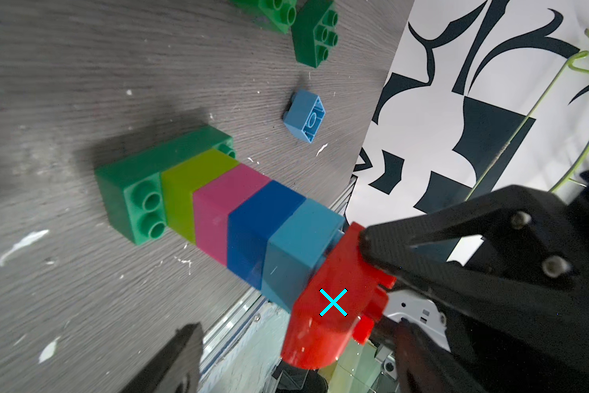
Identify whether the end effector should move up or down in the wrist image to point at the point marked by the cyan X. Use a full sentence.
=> In image space, the end effector points at the point marked by the cyan X after moving up.
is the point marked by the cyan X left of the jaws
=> no
